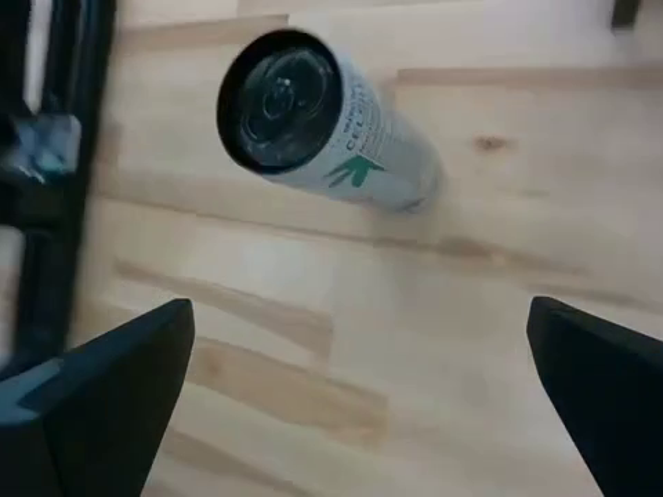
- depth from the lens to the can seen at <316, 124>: 15.7 cm
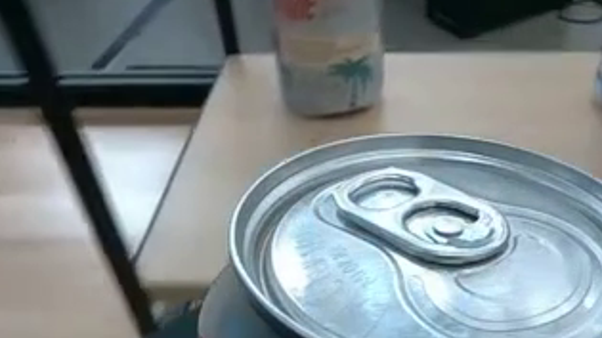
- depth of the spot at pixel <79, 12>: 289.6 cm
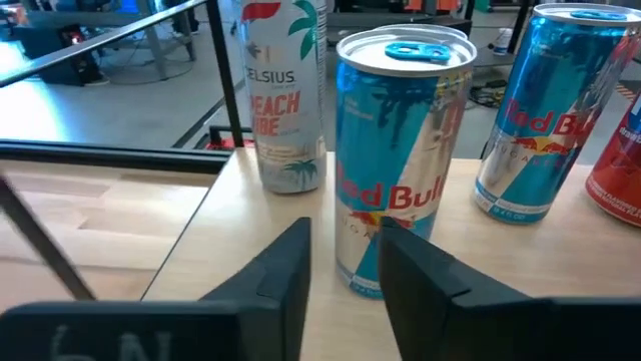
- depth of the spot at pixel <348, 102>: 12.4 cm
